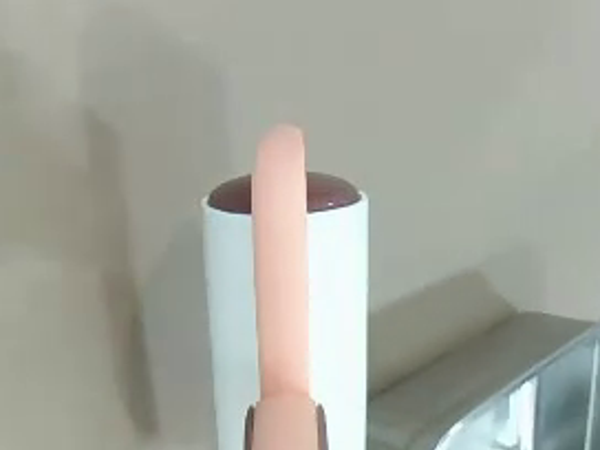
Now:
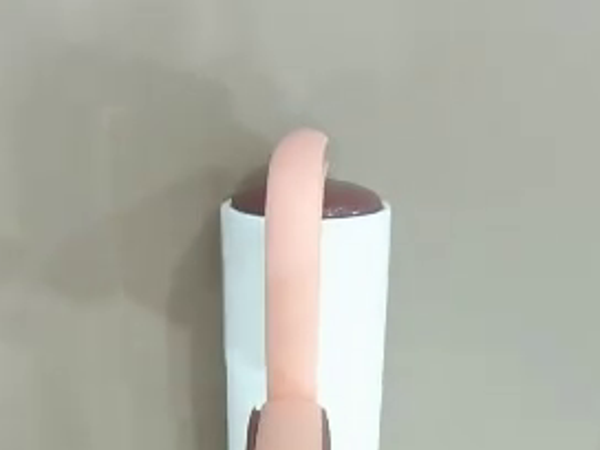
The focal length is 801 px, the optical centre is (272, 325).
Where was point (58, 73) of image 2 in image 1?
out of view
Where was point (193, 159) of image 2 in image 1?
out of view
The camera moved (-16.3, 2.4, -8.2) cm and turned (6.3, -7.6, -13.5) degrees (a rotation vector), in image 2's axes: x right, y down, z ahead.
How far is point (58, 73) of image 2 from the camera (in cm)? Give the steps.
In image 1: out of view, so can't triangulate
Estimated depth: about 19.2 cm
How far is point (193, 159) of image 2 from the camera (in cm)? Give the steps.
In image 1: out of view, so can't triangulate
Estimated depth: about 21.8 cm
